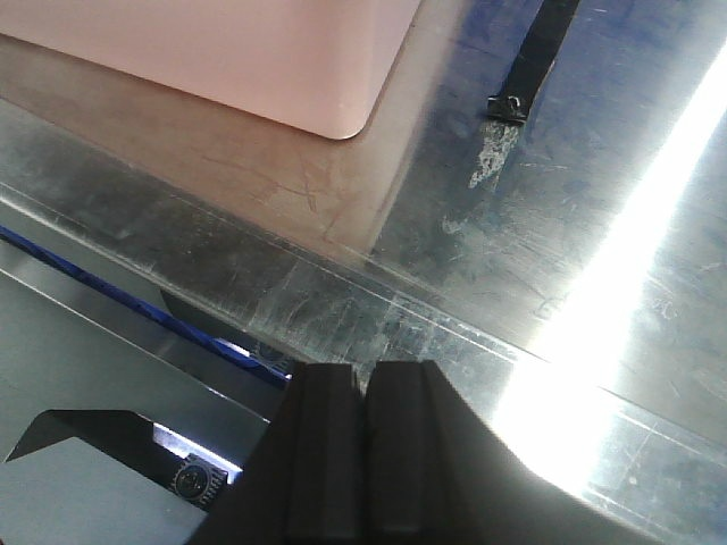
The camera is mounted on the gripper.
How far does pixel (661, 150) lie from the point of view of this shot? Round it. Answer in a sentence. The camera is separated from pixel (661, 150) by 9 inches.
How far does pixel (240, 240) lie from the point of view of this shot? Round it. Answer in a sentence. The camera is separated from pixel (240, 240) by 9 inches.
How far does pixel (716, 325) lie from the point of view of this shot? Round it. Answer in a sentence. The camera is separated from pixel (716, 325) by 8 inches.
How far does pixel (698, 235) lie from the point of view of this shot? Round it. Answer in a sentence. The camera is separated from pixel (698, 235) by 9 inches.
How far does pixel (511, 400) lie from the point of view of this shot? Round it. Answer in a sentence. The camera is separated from pixel (511, 400) by 8 inches.
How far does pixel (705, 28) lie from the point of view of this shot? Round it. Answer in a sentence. The camera is separated from pixel (705, 28) by 11 inches.
